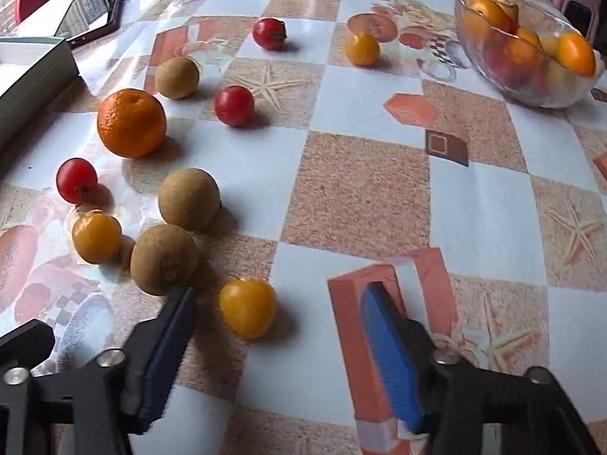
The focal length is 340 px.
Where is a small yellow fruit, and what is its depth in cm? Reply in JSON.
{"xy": [246, 302], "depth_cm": 10.9}
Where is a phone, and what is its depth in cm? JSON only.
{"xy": [91, 15], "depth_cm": 29.2}
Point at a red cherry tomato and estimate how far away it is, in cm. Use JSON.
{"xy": [76, 177], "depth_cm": 14.6}
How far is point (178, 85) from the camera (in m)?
0.187
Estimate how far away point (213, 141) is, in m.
0.177
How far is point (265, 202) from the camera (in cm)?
15.3
